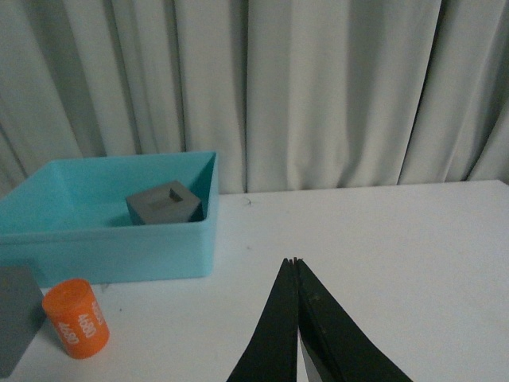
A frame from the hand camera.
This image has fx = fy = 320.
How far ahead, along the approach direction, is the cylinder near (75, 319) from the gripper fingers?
Still 143 mm.
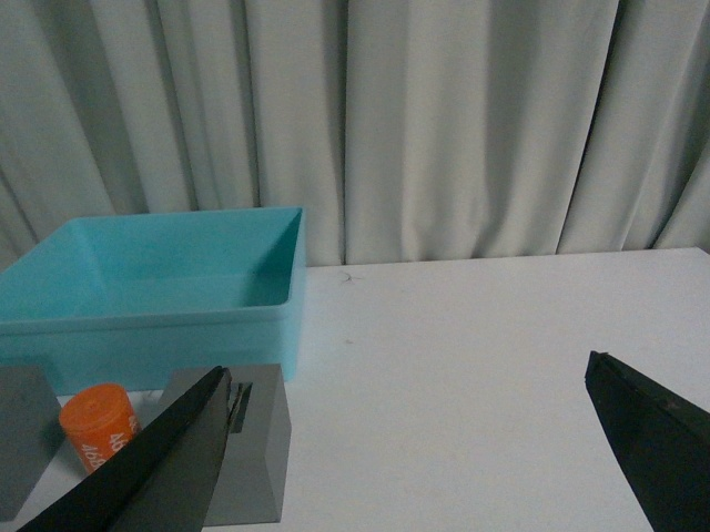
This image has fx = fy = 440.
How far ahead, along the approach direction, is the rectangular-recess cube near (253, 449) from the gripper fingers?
Still 121 mm.
